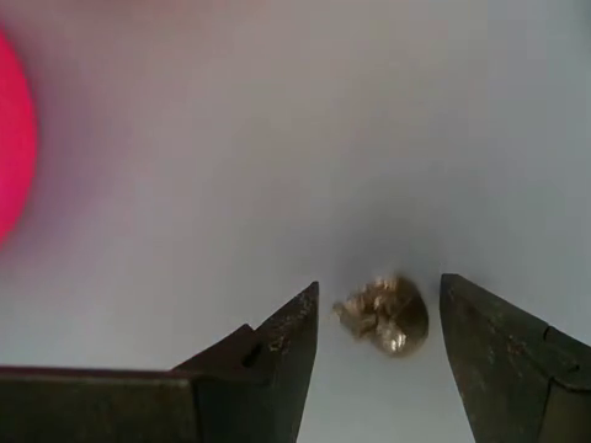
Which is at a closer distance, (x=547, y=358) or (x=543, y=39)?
(x=547, y=358)

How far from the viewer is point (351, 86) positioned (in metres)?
0.110

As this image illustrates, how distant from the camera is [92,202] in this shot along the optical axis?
0.412ft

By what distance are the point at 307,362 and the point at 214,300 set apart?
4.5 centimetres

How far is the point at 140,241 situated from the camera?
0.405ft

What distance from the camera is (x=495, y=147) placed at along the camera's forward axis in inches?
4.07

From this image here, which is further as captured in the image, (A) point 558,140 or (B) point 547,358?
(A) point 558,140

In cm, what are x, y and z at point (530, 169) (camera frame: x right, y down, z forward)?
(6.3, -1.4, 10.2)

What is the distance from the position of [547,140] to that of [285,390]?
92 mm

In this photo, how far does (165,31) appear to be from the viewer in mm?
119

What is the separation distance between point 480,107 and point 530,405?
0.075 meters

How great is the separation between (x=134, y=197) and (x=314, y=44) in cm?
6.9

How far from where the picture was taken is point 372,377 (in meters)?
0.113

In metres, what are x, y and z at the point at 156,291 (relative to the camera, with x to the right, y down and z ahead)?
(-0.041, 0.021, 0.123)

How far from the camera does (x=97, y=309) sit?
0.418 feet

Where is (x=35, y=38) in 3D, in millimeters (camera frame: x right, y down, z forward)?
(-77, -54, 126)

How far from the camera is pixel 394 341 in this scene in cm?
10.6

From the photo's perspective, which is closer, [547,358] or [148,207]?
[547,358]

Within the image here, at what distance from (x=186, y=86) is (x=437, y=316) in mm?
97

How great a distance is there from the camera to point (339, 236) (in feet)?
0.369

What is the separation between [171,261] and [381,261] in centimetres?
6.2

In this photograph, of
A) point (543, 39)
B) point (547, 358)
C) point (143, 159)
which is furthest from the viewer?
point (143, 159)

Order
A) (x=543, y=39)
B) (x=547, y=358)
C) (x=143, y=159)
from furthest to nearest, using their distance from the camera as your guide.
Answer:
(x=143, y=159) → (x=543, y=39) → (x=547, y=358)
